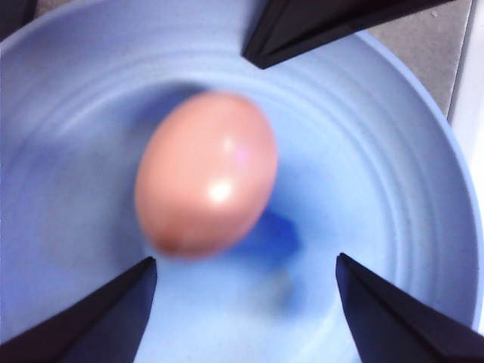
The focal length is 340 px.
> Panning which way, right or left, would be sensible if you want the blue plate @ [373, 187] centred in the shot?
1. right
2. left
1
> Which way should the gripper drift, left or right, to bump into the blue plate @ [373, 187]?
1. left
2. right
2
